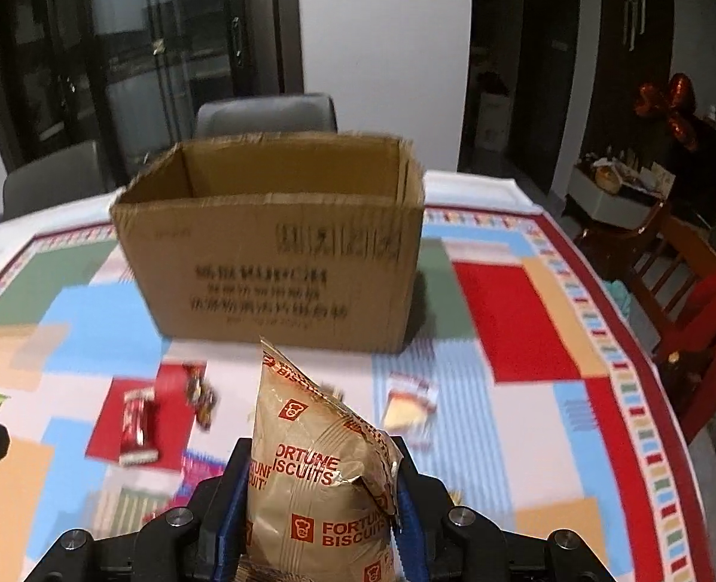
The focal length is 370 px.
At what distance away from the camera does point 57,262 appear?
45.3cm

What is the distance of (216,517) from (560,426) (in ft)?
0.98

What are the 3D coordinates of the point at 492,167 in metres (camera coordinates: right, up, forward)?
(1.168, 1.089, 2.936)

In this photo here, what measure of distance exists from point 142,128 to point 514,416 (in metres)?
1.74

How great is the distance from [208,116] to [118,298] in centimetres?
67.2

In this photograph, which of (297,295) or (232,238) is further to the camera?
(297,295)

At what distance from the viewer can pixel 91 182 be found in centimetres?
70.9

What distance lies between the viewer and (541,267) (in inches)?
17.78

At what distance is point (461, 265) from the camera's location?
1.451ft

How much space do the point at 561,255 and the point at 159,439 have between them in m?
0.54

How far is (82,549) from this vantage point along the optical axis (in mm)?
45

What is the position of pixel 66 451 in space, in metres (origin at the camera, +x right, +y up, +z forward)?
(-0.249, -0.129, 0.221)

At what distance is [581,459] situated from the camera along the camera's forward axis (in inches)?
9.60

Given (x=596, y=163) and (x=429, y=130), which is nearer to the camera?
(x=429, y=130)

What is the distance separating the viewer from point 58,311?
36.1 centimetres

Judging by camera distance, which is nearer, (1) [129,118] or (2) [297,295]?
(2) [297,295]

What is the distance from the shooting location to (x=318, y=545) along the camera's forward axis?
6.9cm
